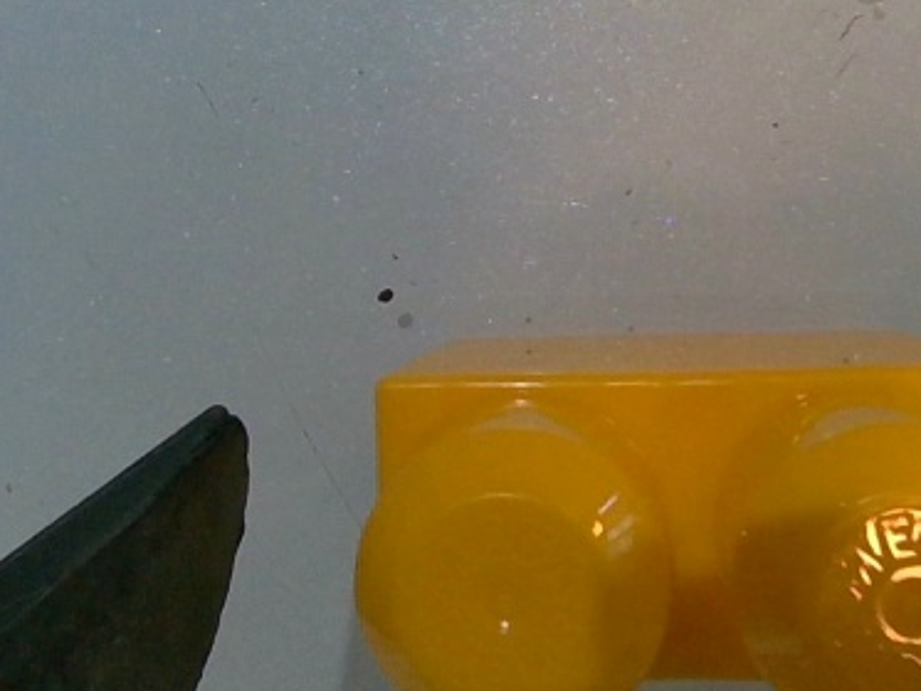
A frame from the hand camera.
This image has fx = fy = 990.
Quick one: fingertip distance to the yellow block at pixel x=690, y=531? 1.3 cm
